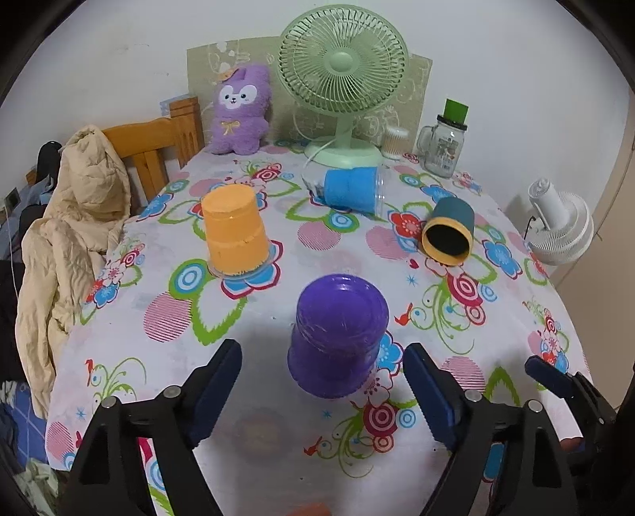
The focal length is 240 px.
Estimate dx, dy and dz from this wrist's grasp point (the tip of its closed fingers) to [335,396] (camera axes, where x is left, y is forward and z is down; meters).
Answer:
(-0.012, 0.037, 0.055)

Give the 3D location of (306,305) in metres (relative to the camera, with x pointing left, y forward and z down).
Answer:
(0.008, 0.136, 0.016)

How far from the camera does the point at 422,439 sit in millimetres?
152

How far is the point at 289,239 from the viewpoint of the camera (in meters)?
0.29

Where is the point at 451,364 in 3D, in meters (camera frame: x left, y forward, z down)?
(-0.124, 0.197, 0.083)

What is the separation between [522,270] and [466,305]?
17.3 centimetres

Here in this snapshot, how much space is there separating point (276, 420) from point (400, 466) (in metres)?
0.10

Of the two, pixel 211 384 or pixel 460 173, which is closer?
pixel 211 384

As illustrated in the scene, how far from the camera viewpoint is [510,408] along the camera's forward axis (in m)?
0.06

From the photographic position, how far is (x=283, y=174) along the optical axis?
0.41 meters

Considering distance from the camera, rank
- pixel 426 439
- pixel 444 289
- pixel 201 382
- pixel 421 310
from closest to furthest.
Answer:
pixel 201 382, pixel 426 439, pixel 421 310, pixel 444 289

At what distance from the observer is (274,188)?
0.38 meters

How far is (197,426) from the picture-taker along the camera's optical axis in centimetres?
6.2

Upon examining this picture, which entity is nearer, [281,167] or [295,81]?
[295,81]

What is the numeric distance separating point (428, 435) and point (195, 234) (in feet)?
1.13

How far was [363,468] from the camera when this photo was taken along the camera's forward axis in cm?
13.8

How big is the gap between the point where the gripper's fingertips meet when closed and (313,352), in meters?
0.009

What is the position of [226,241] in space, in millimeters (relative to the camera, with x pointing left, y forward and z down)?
(88, 214, -33)

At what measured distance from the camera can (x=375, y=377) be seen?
7.43 inches

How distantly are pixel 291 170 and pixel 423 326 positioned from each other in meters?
0.36

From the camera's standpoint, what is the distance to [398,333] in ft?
0.72

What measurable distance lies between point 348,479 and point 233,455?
0.09 metres

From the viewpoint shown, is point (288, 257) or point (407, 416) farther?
point (288, 257)

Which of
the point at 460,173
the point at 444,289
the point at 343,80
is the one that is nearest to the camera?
the point at 444,289

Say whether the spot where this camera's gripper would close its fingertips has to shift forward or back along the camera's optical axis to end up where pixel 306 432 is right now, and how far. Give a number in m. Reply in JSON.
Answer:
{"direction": "forward", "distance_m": 0.026}

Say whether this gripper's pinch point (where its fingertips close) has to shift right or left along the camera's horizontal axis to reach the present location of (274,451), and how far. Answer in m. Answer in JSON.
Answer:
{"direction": "left", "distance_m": 0.033}

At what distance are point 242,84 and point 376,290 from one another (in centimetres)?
53.7
